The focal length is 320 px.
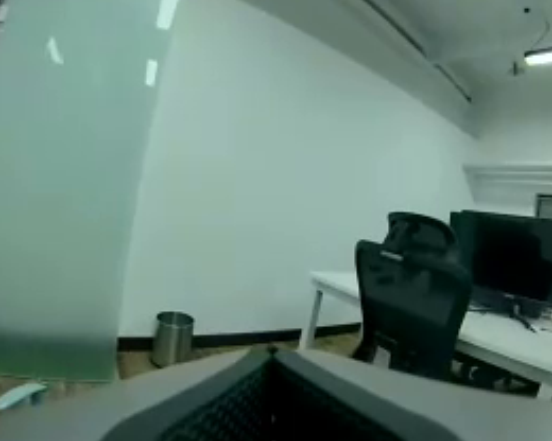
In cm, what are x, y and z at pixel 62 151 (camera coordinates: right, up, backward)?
(-99.7, 31.0, -129.6)

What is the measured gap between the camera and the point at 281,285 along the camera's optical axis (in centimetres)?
242.4

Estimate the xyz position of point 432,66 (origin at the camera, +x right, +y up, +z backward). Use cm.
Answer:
(200.3, 193.2, -355.7)

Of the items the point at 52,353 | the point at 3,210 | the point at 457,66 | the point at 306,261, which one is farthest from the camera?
the point at 457,66

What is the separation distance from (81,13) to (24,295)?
1.396m

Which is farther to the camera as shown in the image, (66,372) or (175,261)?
(175,261)

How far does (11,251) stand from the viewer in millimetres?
1215

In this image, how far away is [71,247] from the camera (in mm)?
1365

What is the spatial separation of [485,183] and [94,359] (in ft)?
15.866

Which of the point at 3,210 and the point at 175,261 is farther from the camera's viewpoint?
the point at 175,261

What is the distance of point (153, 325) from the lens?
1.921m

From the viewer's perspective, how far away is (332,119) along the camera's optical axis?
2.573 m

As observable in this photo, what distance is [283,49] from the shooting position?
225.8cm

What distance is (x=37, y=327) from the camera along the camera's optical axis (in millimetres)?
1292

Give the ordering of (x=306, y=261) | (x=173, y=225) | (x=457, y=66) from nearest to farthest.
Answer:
1. (x=173, y=225)
2. (x=306, y=261)
3. (x=457, y=66)

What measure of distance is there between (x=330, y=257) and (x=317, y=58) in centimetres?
169.3

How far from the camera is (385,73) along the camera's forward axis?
301.8 cm

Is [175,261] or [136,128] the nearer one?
[136,128]

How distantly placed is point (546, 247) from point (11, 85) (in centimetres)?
244.1

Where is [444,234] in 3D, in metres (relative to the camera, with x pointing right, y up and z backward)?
(0.543, -0.050, -0.965)

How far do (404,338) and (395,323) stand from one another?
0.060 m

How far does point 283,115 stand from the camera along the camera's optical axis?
2.299 m

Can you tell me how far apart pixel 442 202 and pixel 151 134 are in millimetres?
3379
